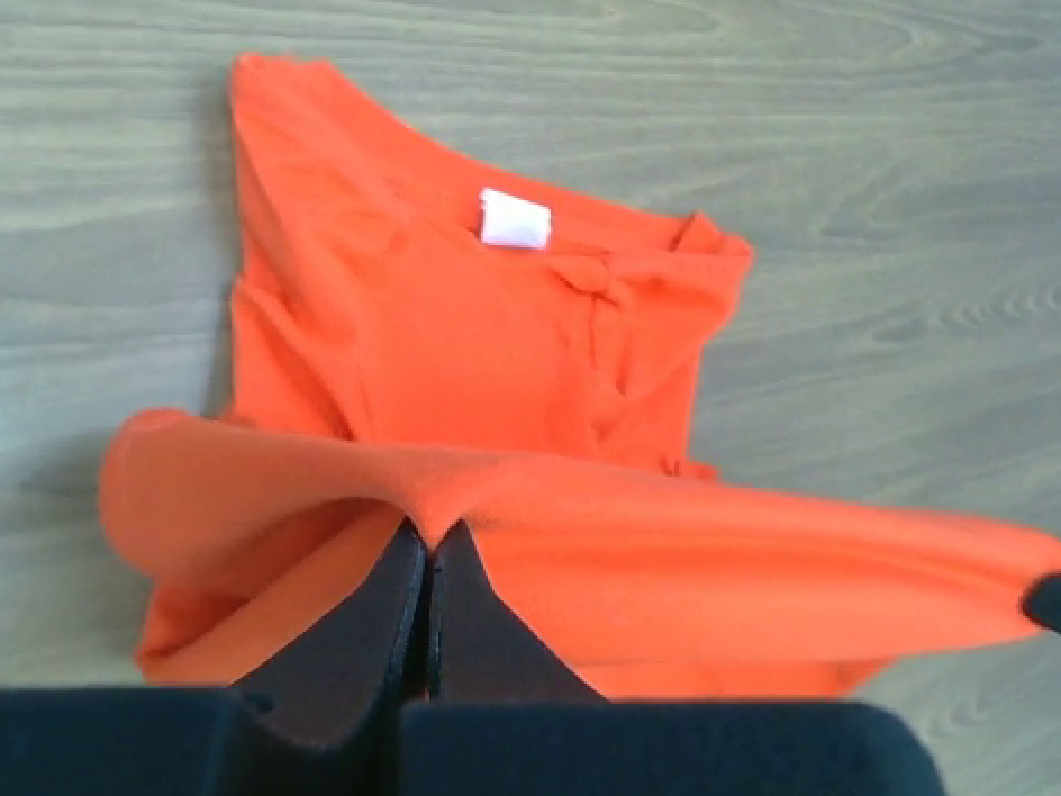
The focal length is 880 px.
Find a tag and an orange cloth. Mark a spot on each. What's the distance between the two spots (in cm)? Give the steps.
Tag: pixel (518, 223), depth ≈ 34.1 cm
Orange cloth: pixel (432, 376), depth ≈ 33.0 cm
Offset across the image ≈ 6.8 cm
Depth offset = 34.1 - 33.0 = 1.1 cm
Straight-line distance = √(offset across the image² + depth offset²) = √(6.8² + 1.1²) = 6.9 cm
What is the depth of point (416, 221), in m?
0.329
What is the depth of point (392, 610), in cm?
10.0
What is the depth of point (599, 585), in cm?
17.1
